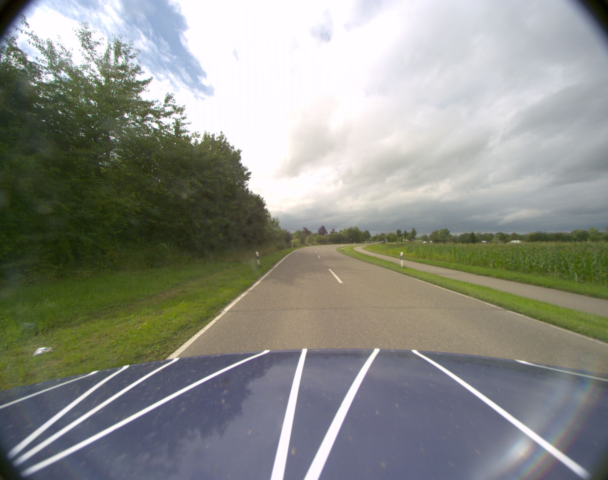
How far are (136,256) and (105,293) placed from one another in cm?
549

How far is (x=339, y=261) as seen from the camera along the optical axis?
1876cm

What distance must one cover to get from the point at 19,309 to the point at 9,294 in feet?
10.0

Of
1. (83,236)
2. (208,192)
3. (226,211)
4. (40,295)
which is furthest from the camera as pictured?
(226,211)

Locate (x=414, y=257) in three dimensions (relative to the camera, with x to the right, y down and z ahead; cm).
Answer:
(1240, 173, 2428)

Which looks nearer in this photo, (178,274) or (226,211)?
(178,274)

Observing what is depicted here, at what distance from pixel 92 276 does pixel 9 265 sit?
6.98 feet

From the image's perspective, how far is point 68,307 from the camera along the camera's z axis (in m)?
4.99

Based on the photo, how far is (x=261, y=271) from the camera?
448 inches

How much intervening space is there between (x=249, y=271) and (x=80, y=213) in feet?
24.8

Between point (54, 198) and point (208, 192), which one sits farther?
point (208, 192)

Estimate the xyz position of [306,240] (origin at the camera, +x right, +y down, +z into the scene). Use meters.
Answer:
(0.36, -0.69, 72.54)

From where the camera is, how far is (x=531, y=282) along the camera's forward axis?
9.92 metres

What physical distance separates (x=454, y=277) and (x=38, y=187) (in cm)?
1935

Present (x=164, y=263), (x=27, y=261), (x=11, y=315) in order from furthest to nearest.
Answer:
(x=164, y=263), (x=27, y=261), (x=11, y=315)

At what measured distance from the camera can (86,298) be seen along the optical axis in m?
6.10

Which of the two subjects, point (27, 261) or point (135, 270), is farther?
point (135, 270)

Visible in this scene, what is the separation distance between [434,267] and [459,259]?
250 cm

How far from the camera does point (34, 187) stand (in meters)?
7.58

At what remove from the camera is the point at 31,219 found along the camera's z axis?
745 cm

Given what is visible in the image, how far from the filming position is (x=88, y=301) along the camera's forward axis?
5.67 meters

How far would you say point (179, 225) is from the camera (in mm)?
14070

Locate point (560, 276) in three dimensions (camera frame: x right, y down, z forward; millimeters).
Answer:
(12021, 1618, 10069)
